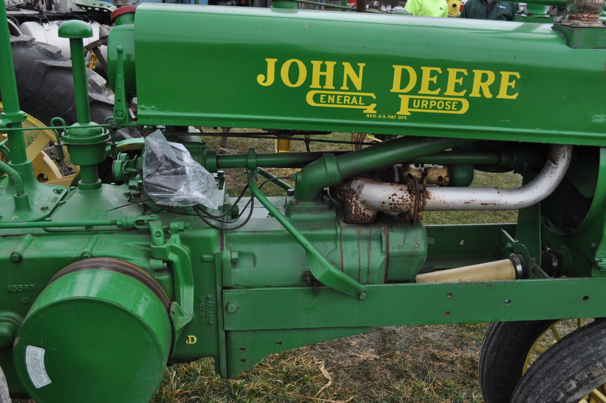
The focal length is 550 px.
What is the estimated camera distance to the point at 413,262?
2.17 metres

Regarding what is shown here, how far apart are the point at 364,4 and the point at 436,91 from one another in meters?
0.90

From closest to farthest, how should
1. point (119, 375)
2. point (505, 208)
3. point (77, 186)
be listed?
point (119, 375)
point (505, 208)
point (77, 186)

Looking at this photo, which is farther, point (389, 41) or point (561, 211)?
point (561, 211)

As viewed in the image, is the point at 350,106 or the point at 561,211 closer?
the point at 350,106

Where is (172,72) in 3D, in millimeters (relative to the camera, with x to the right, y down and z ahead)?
(-433, -428, 1838)

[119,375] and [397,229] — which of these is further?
[397,229]

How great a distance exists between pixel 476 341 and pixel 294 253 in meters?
1.68

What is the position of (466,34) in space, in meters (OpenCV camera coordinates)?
(0.55, -0.56, 1.87)

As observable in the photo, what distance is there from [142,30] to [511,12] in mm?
3966

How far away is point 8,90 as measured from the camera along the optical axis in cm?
213

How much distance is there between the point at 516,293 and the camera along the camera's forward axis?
6.76ft

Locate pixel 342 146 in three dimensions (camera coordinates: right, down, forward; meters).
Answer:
(0.46, -0.64, 6.46)

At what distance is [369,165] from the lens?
2.06m

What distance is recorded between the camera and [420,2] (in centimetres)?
583

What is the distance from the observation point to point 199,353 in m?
2.12

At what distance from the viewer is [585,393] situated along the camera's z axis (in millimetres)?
2068

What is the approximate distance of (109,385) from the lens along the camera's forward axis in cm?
181

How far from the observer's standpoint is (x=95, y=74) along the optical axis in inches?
162

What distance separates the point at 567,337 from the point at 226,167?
1.48m

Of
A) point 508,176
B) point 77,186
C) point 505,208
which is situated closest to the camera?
point 505,208

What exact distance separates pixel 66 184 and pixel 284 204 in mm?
1903

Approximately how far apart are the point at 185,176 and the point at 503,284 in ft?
4.06
